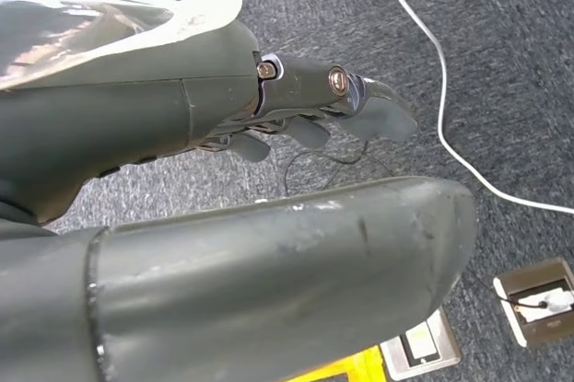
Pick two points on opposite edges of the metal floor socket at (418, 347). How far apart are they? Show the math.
True size ~ 12.0 cm
Edges: (385, 361), (453, 334)
Size in the image = sqrt((453 - 385)**2 + (361 - 334)**2) = 73 px
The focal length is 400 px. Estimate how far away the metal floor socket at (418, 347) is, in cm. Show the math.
Depth = focal length * true size / size in the image = 400 * 12.0 / 73 = 65.8 cm
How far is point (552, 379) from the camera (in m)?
0.60
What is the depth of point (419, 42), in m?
0.82
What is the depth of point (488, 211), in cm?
69.6
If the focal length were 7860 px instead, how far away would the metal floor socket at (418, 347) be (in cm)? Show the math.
Depth = focal length * true size / size in the image = 7860 * 12.0 / 73 = 1292.1 cm
